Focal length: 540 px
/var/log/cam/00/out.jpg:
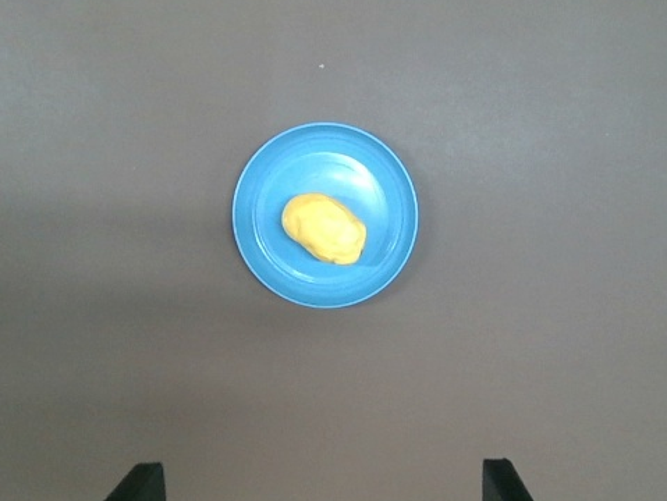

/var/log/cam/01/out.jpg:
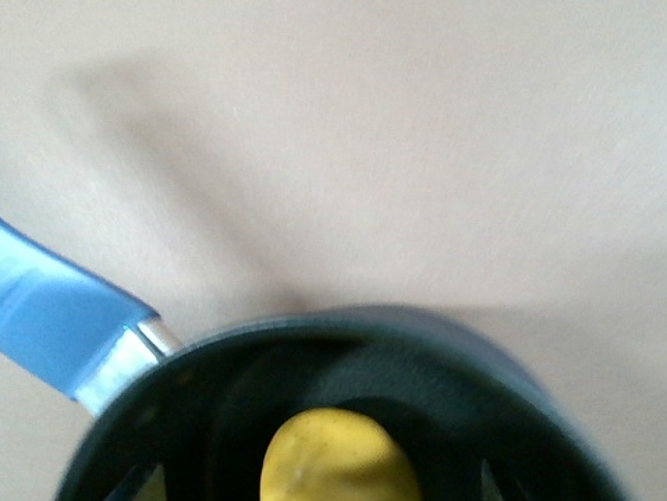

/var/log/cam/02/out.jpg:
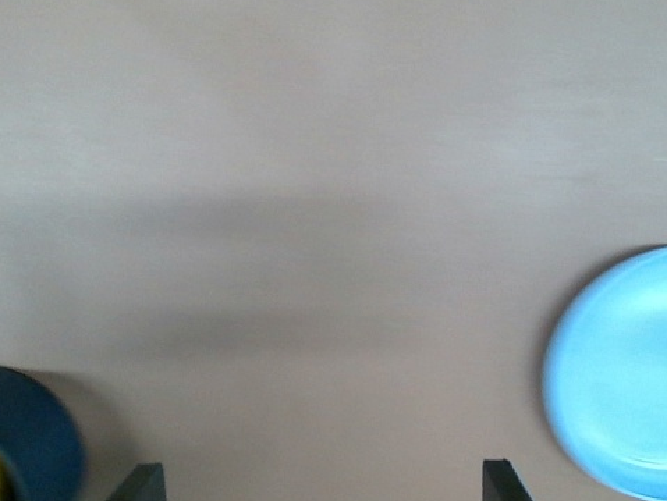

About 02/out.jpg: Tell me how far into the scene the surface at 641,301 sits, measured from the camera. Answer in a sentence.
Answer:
The distance between the lens and the surface at 641,301 is 375 millimetres.
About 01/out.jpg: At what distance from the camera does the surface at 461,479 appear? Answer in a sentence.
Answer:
Looking through the camera, the surface at 461,479 is about 199 millimetres away.
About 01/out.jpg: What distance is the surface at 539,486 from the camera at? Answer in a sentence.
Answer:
The distance from the camera to the surface at 539,486 is 185 millimetres.
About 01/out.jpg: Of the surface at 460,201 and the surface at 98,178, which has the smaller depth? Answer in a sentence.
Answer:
Comparing the surface at 460,201 and the surface at 98,178, the smaller distance from the camera belongs to the surface at 460,201.
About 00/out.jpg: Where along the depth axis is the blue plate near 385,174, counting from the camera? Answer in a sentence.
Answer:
From where the picture was taken, the blue plate near 385,174 is about 567 millimetres away.
